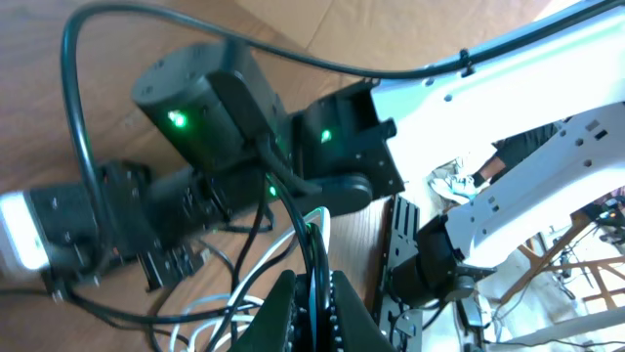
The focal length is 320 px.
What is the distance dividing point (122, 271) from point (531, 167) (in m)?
0.414

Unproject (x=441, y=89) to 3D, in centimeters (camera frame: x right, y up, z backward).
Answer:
(7.5, 5.1, -18.7)

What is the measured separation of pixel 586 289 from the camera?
98.15 inches

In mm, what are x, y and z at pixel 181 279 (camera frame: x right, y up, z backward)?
(-102, -78, -241)

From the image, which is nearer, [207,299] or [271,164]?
[271,164]

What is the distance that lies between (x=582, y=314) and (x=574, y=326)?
1.364 meters

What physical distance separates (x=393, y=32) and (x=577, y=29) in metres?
0.690

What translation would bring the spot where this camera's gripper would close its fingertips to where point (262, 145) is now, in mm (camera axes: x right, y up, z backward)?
(-30, 52, -94)

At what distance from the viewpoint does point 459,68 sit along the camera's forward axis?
189mm

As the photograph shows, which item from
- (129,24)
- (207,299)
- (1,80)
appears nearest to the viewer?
(207,299)

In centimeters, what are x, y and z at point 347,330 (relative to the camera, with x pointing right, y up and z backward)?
(0.6, -3.0, -6.2)

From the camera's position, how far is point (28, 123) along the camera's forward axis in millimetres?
374

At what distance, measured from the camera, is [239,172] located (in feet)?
0.705

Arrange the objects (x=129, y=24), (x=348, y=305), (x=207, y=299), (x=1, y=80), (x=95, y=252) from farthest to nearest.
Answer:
(x=129, y=24)
(x=1, y=80)
(x=207, y=299)
(x=95, y=252)
(x=348, y=305)

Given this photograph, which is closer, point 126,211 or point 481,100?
point 481,100

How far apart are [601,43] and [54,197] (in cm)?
30.4

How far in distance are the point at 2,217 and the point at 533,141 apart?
186.0 centimetres

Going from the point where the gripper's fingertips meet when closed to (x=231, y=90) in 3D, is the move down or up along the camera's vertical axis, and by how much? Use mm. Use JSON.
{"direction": "up", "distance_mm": 78}

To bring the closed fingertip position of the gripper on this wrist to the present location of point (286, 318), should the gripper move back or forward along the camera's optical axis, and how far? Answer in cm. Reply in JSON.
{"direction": "back", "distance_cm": 2.8}

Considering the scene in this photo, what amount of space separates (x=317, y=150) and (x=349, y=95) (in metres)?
0.047

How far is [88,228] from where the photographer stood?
0.587 feet

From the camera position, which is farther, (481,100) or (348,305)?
(481,100)

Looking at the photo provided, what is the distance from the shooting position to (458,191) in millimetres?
1707

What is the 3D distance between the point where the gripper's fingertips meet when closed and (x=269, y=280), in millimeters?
328

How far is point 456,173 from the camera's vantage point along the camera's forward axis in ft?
5.761

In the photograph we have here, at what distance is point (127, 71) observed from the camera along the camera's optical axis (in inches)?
19.70

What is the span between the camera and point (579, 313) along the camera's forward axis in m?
2.398
